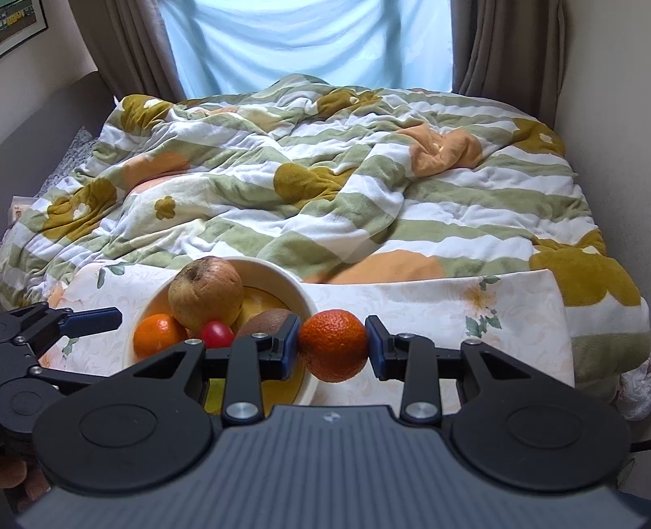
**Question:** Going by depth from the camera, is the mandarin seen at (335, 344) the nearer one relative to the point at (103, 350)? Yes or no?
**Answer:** Yes.

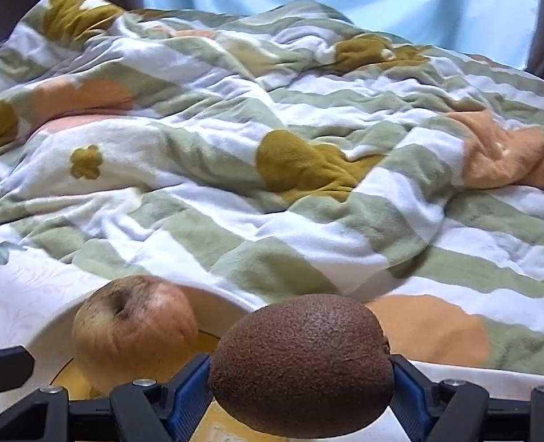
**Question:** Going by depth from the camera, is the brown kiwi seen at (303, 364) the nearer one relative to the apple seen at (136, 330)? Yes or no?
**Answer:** Yes.

